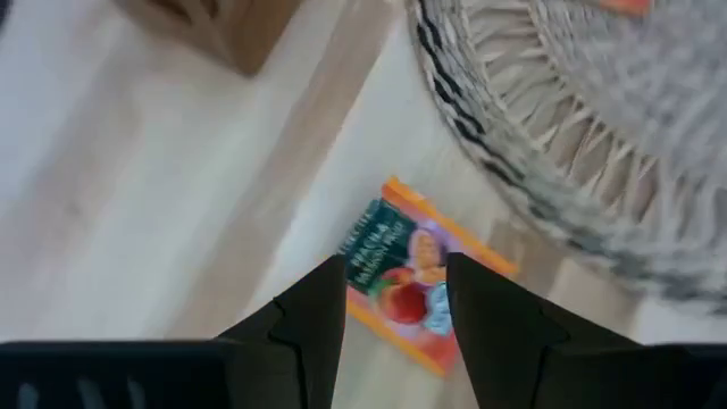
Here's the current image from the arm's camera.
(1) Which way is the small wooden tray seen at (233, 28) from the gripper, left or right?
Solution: Left
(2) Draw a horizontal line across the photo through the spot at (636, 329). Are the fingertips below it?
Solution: No
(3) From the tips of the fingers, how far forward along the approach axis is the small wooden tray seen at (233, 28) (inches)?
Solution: 3.1 inches
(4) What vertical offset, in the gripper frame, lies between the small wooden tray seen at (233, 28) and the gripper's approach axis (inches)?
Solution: Up 2.9 inches
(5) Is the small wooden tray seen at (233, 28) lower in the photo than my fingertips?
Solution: No
